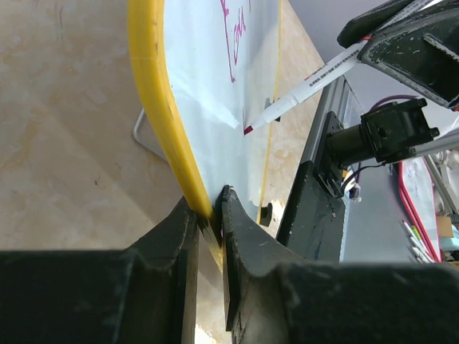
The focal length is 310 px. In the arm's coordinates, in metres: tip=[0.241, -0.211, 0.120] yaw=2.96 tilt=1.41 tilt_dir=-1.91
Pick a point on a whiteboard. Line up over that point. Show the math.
Whiteboard: at (222, 9)
Going straight down, the gripper lands at: (107, 235)
Offset right in the image ≈ -0.041 m (as if seen from straight overhead; perspective puts the point's pixel right of the landing spot)
Offset up in the image ≈ 0.049 m
Image right, in the arm's axes = (cos(yaw), sin(yaw)) = (cos(2.96), sin(2.96)) = (-0.984, 0.181)
Image up, in the arm's axes = (-sin(yaw), cos(yaw)) = (-0.181, -0.984)
Move = offset right × image right + offset up × image up = -0.041 × (-0.984, 0.181) + 0.049 × (-0.181, -0.984) = (0.031, -0.056) m
Goal = tip + move = (0.241, -0.211) + (0.031, -0.056) = (0.272, -0.267) m
Distance to move = √(0.031² + (-0.056)²) = 0.064 m
Lined up before moving (within 0.02 m)? 0.064 ≥ 0.02, so no
